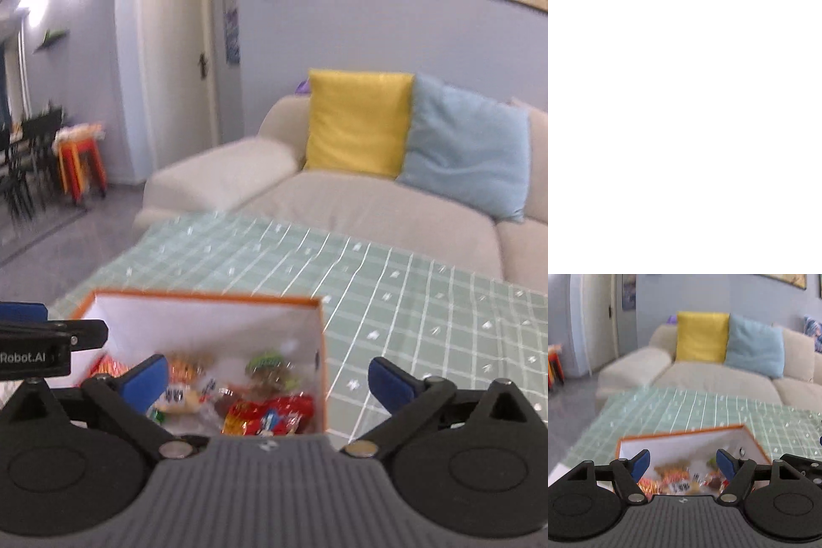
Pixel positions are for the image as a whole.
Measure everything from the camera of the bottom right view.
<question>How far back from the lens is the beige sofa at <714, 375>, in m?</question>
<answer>0.901 metres from the camera.</answer>
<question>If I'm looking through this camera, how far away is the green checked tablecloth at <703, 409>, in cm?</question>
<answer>Depth: 62.3 centimetres.</answer>
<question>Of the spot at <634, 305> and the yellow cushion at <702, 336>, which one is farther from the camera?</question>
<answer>Probably the spot at <634, 305>.</answer>
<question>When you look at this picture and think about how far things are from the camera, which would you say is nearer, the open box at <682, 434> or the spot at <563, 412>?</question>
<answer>the open box at <682, 434></answer>
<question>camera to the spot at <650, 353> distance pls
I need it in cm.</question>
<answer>Somewhere near 107.4 centimetres.</answer>
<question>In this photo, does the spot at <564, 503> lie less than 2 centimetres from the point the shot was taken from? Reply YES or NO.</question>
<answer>NO</answer>
